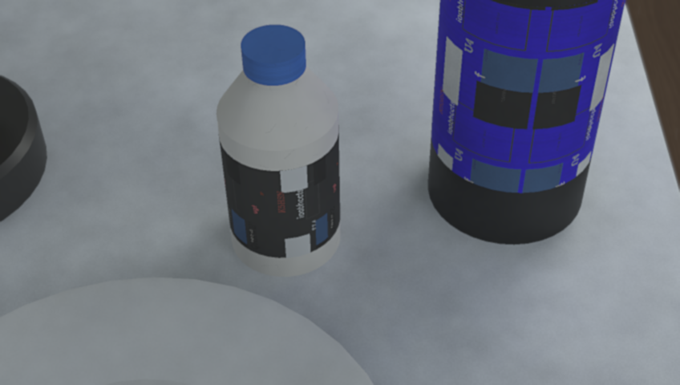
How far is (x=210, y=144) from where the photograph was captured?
24.87 inches

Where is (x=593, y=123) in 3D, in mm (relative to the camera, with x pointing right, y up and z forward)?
(129, 35, 534)

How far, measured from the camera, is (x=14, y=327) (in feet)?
1.69

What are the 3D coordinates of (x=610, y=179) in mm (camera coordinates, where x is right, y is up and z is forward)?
(156, 8, 607)

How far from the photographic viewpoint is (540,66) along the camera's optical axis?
1.594 feet

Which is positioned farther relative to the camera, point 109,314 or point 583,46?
point 109,314

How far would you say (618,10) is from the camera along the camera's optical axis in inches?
19.15

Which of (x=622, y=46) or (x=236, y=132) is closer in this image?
(x=236, y=132)

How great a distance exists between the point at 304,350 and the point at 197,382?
5.4cm

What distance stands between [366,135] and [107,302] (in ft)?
0.64

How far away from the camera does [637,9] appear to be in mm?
2169

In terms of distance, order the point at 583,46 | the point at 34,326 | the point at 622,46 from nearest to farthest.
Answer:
1. the point at 583,46
2. the point at 34,326
3. the point at 622,46

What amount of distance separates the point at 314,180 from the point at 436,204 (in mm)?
99

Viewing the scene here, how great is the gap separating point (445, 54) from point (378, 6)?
0.738 ft

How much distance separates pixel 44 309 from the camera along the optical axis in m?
0.52

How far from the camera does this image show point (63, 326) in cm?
51.8

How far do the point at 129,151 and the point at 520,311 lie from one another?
25.1 centimetres

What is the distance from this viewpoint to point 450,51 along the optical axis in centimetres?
51.1

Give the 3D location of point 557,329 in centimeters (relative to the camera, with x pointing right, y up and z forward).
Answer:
(11.0, -6.9, 53.1)

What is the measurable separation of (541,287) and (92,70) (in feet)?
1.06

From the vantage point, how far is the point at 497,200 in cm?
55.0

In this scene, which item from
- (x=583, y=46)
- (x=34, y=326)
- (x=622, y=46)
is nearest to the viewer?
(x=583, y=46)
